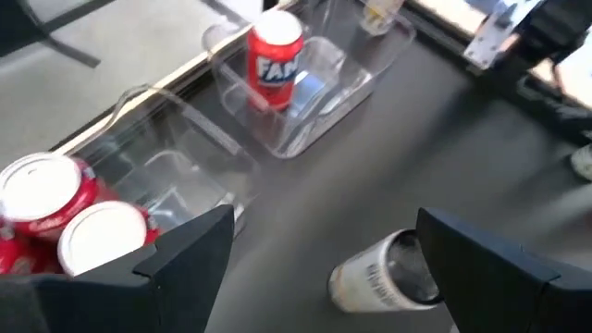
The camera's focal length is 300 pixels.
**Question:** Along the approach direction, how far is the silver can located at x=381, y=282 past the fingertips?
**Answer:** Approximately 7.9 cm

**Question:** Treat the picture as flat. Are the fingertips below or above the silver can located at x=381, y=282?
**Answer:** Above

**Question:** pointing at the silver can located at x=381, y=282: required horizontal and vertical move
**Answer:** 4.9 cm right, 9.5 cm down

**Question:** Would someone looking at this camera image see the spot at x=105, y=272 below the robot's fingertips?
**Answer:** Yes

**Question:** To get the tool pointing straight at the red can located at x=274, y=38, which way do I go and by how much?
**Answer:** 3.9 cm left, 7.9 cm up

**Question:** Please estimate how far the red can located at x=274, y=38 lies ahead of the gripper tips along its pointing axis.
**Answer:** Approximately 26.7 cm

